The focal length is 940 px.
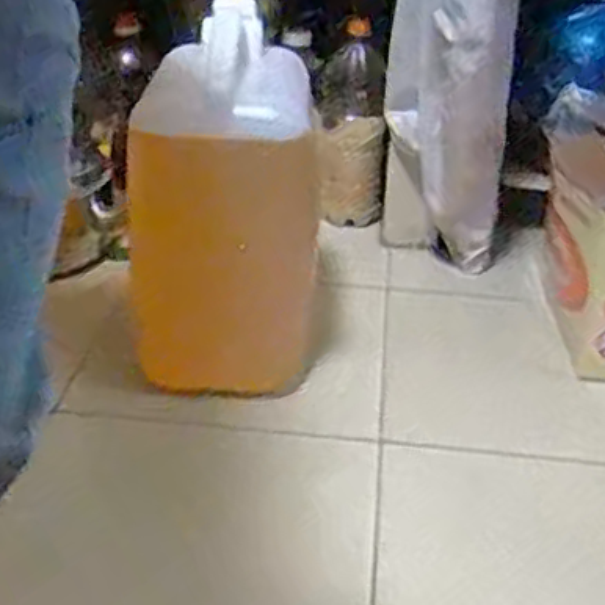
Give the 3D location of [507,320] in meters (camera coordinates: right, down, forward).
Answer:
(0.235, 0.019, 1.088)

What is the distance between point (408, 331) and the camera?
3.957ft

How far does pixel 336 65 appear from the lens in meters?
1.194

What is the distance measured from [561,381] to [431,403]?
19.5cm

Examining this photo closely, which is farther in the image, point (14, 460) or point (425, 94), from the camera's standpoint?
point (425, 94)

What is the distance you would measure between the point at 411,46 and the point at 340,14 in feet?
0.543

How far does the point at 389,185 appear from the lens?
119.8cm

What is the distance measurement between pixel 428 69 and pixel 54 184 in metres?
0.654

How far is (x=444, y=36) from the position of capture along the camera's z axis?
0.965m

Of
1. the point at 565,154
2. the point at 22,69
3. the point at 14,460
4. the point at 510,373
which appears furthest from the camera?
the point at 510,373

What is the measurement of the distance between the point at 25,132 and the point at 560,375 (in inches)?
29.08

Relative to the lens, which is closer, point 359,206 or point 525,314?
point 525,314

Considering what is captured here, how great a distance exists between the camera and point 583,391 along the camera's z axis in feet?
3.264

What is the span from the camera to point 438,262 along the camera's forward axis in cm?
116.9

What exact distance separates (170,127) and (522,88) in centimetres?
54.1

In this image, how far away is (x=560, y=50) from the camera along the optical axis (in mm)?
1158

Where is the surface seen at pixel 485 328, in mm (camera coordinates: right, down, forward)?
(214, 29, 1113)

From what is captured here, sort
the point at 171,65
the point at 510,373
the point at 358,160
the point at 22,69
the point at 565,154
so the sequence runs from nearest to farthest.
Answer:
1. the point at 22,69
2. the point at 171,65
3. the point at 565,154
4. the point at 510,373
5. the point at 358,160

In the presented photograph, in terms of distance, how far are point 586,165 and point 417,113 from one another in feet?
0.713

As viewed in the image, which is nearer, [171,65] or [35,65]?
[35,65]

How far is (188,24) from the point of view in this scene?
112.3 centimetres

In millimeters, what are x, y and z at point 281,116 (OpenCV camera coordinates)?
(-19, -166, 824)

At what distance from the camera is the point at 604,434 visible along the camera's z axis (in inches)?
38.14
